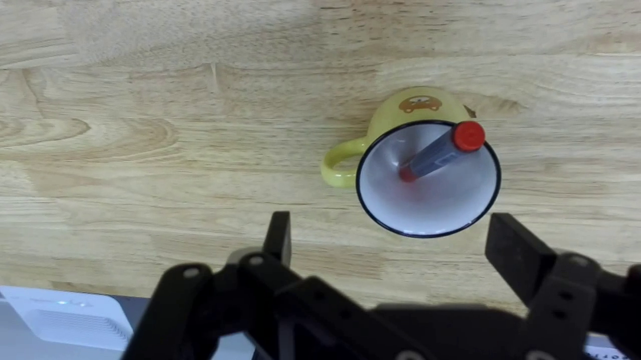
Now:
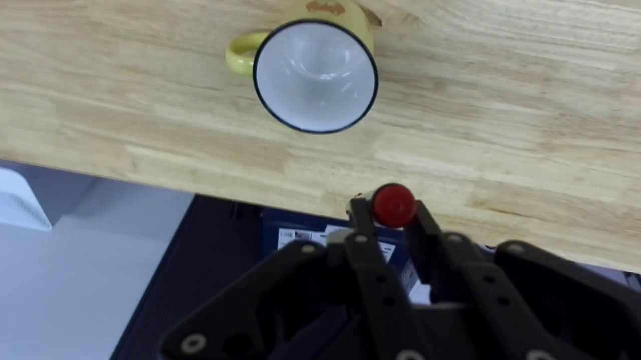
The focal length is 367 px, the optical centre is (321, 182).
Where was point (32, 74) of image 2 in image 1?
[134, 213]
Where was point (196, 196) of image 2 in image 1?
hidden
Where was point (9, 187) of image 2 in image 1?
[104, 312]
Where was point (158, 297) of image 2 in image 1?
out of view
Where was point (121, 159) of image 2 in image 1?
hidden
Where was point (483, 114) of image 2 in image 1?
[612, 189]
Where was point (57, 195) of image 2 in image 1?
hidden
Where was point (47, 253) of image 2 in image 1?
out of view
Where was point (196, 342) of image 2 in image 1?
on the gripper
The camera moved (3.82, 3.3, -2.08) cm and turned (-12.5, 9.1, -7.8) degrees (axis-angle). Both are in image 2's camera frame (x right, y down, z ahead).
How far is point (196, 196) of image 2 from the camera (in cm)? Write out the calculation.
Same point in image 1: hidden, so can't triangulate
Estimated depth ≈ 127.7 cm
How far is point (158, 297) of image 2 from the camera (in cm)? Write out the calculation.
Same point in image 1: out of view, so can't triangulate
Estimated depth ≈ 101.3 cm
